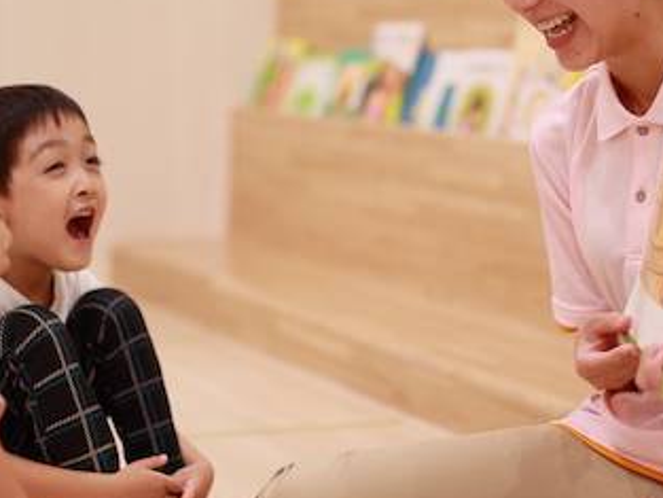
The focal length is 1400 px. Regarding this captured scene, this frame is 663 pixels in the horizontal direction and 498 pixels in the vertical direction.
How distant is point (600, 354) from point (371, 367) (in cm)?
139

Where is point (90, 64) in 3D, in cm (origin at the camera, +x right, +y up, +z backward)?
(-73, 56, -422)

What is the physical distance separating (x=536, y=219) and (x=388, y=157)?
0.63 metres

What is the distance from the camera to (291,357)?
10.6ft

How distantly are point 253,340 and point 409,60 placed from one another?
0.89m

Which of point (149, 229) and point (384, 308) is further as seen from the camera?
point (149, 229)

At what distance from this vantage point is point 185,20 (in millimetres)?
4356

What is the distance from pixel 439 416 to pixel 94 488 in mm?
1092

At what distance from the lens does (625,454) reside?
176cm

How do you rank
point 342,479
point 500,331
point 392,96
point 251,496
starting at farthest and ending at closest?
point 392,96 > point 500,331 > point 251,496 > point 342,479

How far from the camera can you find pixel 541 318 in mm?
3042

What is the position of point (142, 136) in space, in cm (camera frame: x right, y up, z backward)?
(-58, 35, -434)

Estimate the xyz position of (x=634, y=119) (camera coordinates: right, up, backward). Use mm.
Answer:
(369, 158, -1698)

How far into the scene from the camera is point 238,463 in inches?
96.9

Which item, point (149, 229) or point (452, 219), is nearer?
point (452, 219)

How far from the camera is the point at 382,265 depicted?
359 cm

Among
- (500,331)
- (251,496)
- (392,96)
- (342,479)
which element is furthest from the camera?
(392,96)

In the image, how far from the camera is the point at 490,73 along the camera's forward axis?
11.2 ft

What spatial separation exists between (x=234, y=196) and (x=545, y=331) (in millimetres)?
1546

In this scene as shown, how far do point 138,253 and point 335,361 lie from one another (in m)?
1.20

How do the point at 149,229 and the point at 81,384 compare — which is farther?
the point at 149,229

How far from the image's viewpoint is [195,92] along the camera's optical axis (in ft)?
14.4

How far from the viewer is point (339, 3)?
4104mm
